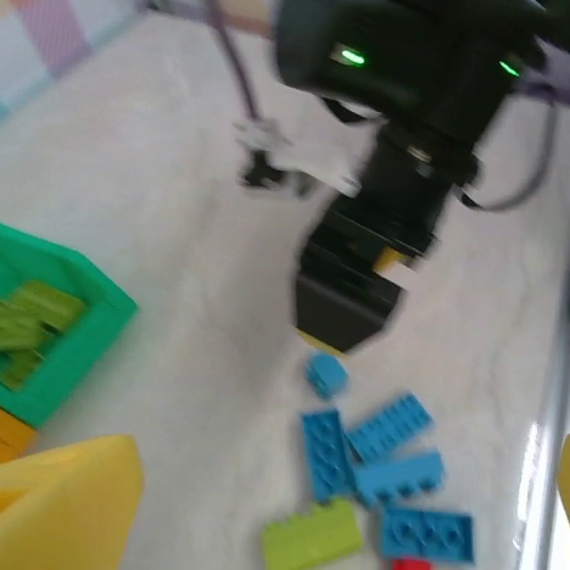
Input: would 40cm of forward travel leave the gripper short of the blue brick @ column 323, row 432
Yes or no?
Output: no
Input: From the tips of the fingers, how far forward along the approach axis is the blue lego @ column 404, row 418 in cm? Reply in plain English.
Output: 22.0cm ahead.
Input: For alignment with the blue brick @ column 323, row 432, is a rightward move of the end effector required? Yes or no?
Output: no
Input: Where does the blue lego @ column 404, row 418 sit laterally compared with the fingertips in cm? Reply in plain English.
Output: Close to 4.7cm to the right.
